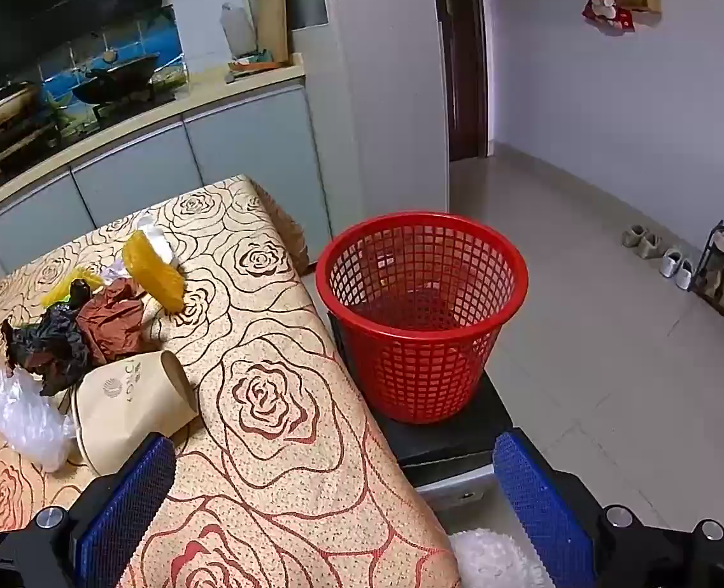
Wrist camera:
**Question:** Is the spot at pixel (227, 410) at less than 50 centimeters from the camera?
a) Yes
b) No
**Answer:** a) Yes

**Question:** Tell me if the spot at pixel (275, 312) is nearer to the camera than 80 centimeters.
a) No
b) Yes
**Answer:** b) Yes

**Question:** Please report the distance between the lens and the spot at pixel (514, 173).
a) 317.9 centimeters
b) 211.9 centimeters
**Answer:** b) 211.9 centimeters

